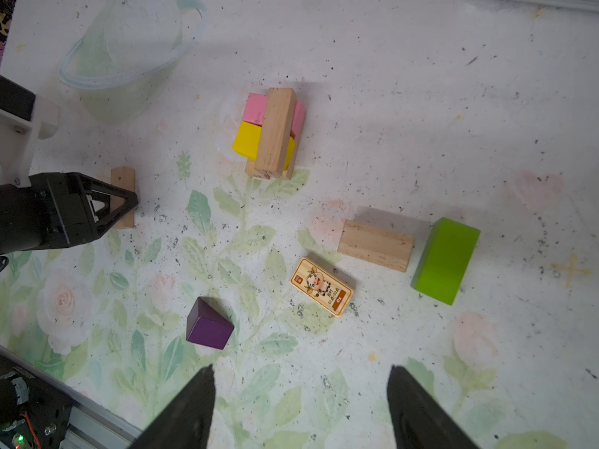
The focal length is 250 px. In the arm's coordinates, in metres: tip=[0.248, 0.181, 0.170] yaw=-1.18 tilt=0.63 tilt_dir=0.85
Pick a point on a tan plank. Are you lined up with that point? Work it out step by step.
Tan plank: at (382, 247)
Where the gripper would land if it went straight down: (347, 309)
Gap right in the picture ≈ 0.032 m
Gap up in the picture ≈ 0.053 m
Picture right, in the arm's axes = (cos(yaw), sin(yaw)) = (cos(-1.18), sin(-1.18)) = (0.381, -0.925)
Picture up, in the arm's axes = (-sin(yaw), cos(yaw)) = (0.925, 0.381)
Move = gap right × picture right + gap up × picture up = 0.032 × (0.381, -0.925) + 0.053 × (0.925, 0.381) = (0.061, -0.009) m
Target = tip + move = (0.248, 0.181) + (0.061, -0.009) = (0.309, 0.172) m
Length of the move = √(0.061² + (-0.009)²) = 0.062 m
Lined up (within 0.02 m)? 0.062 ≥ 0.02, so no
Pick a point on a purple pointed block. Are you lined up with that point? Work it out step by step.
Purple pointed block: at (209, 329)
Where the gripper would land if it went straight down: (347, 309)
Gap right in the picture ≈ -0.144 m
Gap up in the picture ≈ -0.025 m
Picture right, in the arm's axes = (cos(yaw), sin(yaw)) = (cos(-1.18), sin(-1.18)) = (0.381, -0.925)
Picture up, in the arm's axes = (-sin(yaw), cos(yaw)) = (0.925, 0.381)
Move = gap right × picture right + gap up × picture up = -0.144 × (0.381, -0.925) + (-0.025) × (0.925, 0.381) = (-0.078, 0.124) m
Target = tip + move = (0.248, 0.181) + (-0.078, 0.124) = (0.170, 0.305) m
Length of the move = √((-0.078)² + 0.124²) = 0.146 m
Lined up (within 0.02 m)? 0.146 ≥ 0.02, so no
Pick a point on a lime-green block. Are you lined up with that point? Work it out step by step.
Lime-green block: at (454, 237)
Where the gripper would land if it went straight down: (347, 309)
Gap right in the picture ≈ 0.087 m
Gap up in the picture ≈ 0.059 m
Picture right, in the arm's axes = (cos(yaw), sin(yaw)) = (cos(-1.18), sin(-1.18)) = (0.381, -0.925)
Picture up, in the arm's axes = (-sin(yaw), cos(yaw)) = (0.925, 0.381)
Move = gap right × picture right + gap up × picture up = 0.087 × (0.381, -0.925) + 0.059 × (0.925, 0.381) = (0.088, -0.058) m
Target = tip + move = (0.248, 0.181) + (0.088, -0.058) = (0.336, 0.123) m
Length of the move = √(0.088² + (-0.058)²) = 0.105 m
Lined up (within 0.02 m)? 0.105 ≥ 0.02, so no
